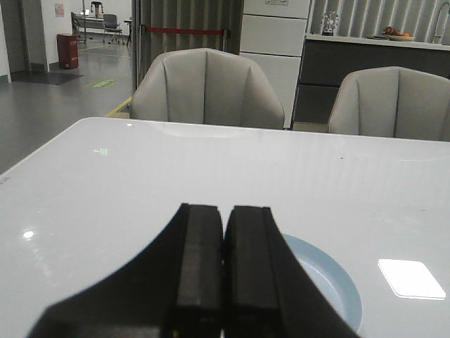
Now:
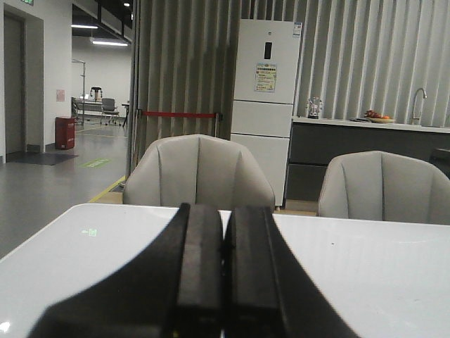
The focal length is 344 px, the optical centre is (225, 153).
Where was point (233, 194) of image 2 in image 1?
[242, 111]
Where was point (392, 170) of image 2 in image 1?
[409, 86]
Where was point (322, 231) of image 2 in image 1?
[331, 146]
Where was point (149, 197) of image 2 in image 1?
[156, 113]
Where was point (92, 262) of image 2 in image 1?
[102, 170]
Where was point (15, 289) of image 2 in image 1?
[28, 193]
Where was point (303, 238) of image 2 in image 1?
[312, 152]
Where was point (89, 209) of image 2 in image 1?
[97, 122]
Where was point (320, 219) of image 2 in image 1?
[329, 135]
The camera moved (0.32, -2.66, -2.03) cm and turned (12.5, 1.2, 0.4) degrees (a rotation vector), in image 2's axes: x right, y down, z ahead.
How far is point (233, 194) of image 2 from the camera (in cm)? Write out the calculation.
Same point in image 1: (242, 111)
Lens distortion: small
Without the rotation = (242, 111) rotated by (-12.5, -1.2, -0.4) degrees = (235, 186)
Shift in y = 186 - 194 = -8 px, too small to triangulate
Depth by eye ≈ 117.7 cm
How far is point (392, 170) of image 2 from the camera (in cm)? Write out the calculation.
Same point in image 1: (409, 86)
Lens distortion: small
Without the rotation = (409, 86) rotated by (-12.5, -1.2, -0.4) degrees = (396, 161)
Shift in y = 161 - 170 = -9 px, too small to triangulate
Depth by eye ≈ 113.5 cm
